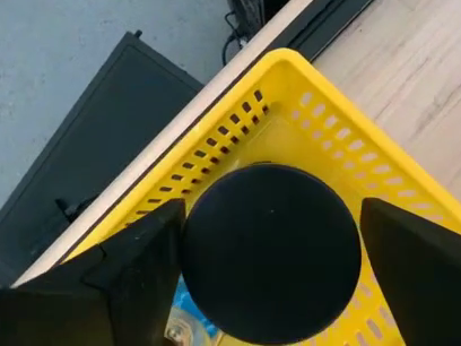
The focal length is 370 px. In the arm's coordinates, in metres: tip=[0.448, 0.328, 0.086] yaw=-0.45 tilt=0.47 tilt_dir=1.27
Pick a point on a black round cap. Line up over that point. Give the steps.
Black round cap: at (268, 250)
Spot straight below the gripper: (271, 210)
Gap right in the image ≈ -0.001 m
Gap up in the image ≈ -0.008 m
Image right, in the arm's axes = (cos(yaw), sin(yaw)) = (cos(-0.45), sin(-0.45)) = (0.900, -0.435)
Image up, in the arm's axes = (-sin(yaw), cos(yaw)) = (0.435, 0.900)
Move = gap right × image right + gap up × image up = -0.001 × (0.900, -0.435) + (-0.008) × (0.435, 0.900) = (-0.004, -0.007) m
Goal = tip + move = (0.448, 0.328) + (-0.004, -0.007) = (0.444, 0.321) m
Distance to move = √((-0.004)² + (-0.007)²) = 0.008 m
Lined up to begin with (within 0.02 m)? 0.008 < 0.02, so yes
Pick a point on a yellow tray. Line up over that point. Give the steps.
Yellow tray: at (348, 132)
Spot straight below the gripper: (271, 210)
Gap right in the image ≈ 0.030 m
Gap up in the image ≈ 0.027 m
Image right, in the arm's axes = (cos(yaw), sin(yaw)) = (cos(-0.45), sin(-0.45)) = (0.900, -0.435)
Image up, in the arm's axes = (-sin(yaw), cos(yaw)) = (0.435, 0.900)
Move = gap right × image right + gap up × image up = 0.030 × (0.900, -0.435) + 0.027 × (0.435, 0.900) = (0.039, 0.011) m
Goal = tip + move = (0.448, 0.328) + (0.039, 0.011) = (0.487, 0.339) m
Distance to move = √(0.039² + 0.011²) = 0.041 m
Lined up to begin with (within 0.02 m)? 0.041 ≥ 0.02, so no
